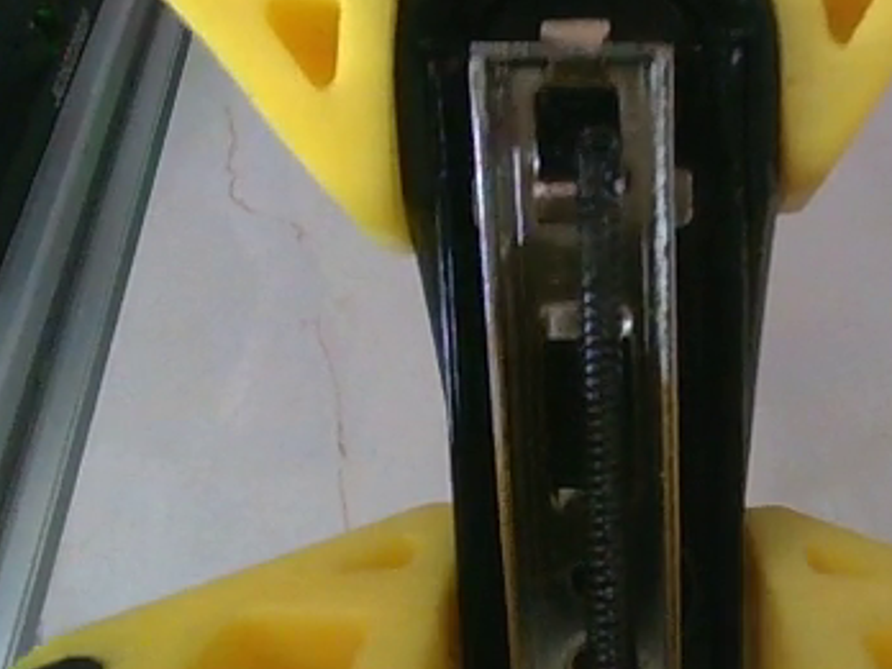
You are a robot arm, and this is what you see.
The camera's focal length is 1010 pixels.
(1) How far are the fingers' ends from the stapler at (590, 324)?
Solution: It's 35 mm.
